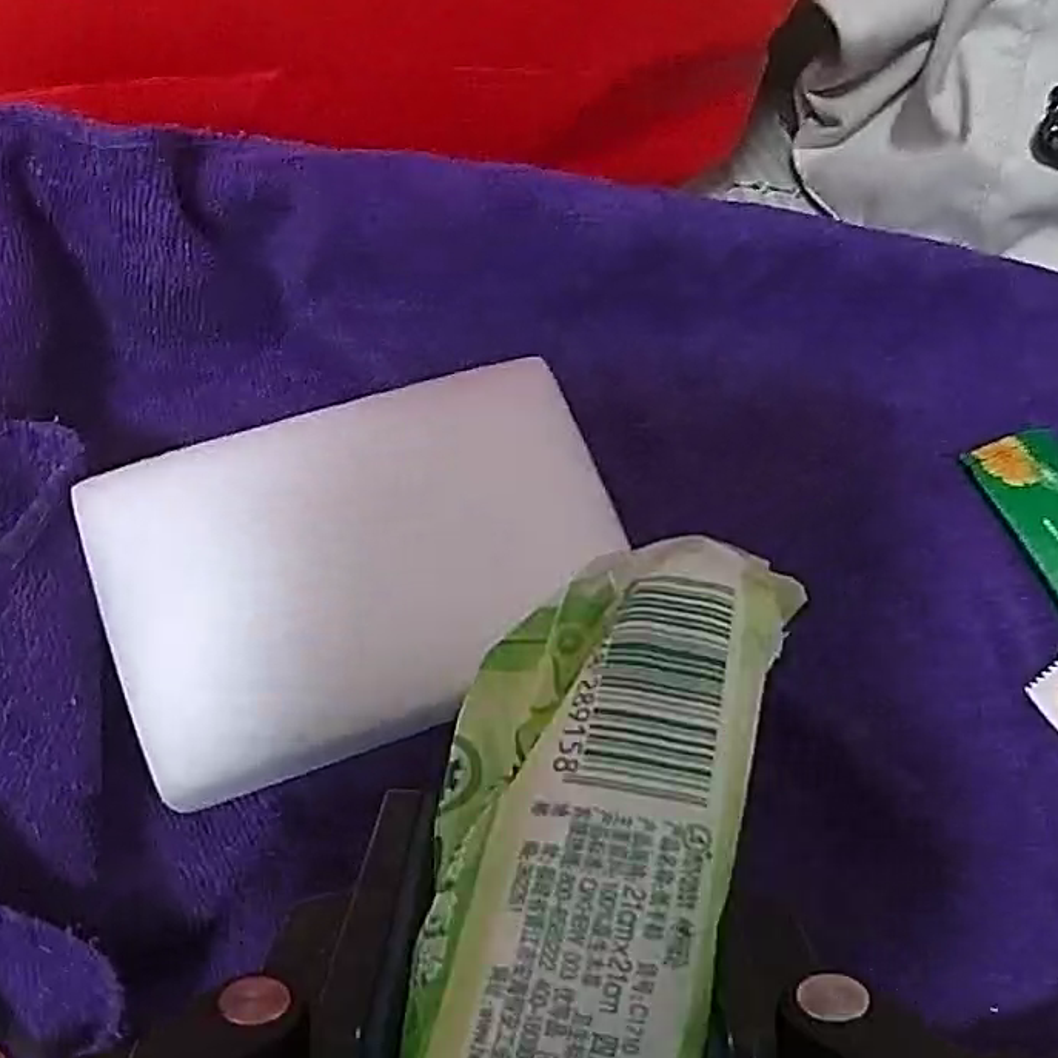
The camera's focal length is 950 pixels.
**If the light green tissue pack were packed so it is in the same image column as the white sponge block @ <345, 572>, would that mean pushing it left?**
Yes.

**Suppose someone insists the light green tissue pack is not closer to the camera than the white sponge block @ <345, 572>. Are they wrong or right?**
Wrong.

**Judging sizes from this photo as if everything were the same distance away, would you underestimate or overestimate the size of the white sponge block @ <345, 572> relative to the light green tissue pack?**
Underestimate.

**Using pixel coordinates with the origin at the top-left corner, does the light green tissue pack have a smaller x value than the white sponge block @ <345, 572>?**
No.

